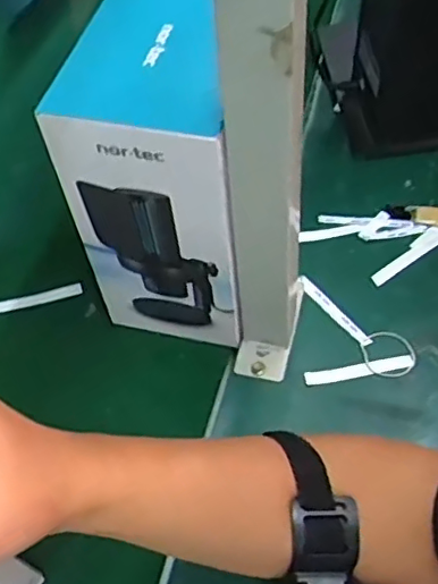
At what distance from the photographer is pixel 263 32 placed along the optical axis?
1.059 ft

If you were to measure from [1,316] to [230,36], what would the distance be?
37.8 centimetres

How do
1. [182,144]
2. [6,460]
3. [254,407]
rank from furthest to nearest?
[254,407] → [182,144] → [6,460]

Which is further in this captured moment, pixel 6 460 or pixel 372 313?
pixel 372 313

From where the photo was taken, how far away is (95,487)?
322mm

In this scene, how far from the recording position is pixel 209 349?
1.913ft

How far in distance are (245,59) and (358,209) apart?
1.110 ft

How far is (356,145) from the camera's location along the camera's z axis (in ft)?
2.297

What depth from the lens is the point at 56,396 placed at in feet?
2.074

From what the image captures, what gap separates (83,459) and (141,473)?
0.105ft

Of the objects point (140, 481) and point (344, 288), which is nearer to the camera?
point (140, 481)

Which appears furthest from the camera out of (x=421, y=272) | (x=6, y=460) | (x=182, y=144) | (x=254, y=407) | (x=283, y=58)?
(x=421, y=272)

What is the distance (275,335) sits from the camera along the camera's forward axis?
1.786ft

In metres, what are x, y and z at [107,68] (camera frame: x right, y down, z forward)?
(-0.070, -0.141, 0.431)

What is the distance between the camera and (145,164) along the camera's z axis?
41.7cm

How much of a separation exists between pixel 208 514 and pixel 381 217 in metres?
0.386

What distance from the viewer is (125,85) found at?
0.428m

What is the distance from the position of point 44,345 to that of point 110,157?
255 millimetres

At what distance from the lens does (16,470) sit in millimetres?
293

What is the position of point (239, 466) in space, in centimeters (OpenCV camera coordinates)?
(1.1, 9.4, 36.6)

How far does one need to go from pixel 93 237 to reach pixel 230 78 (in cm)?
19.2

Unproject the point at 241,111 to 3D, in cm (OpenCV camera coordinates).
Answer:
(1.2, -9.6, 36.3)

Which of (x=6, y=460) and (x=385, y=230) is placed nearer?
(x=6, y=460)
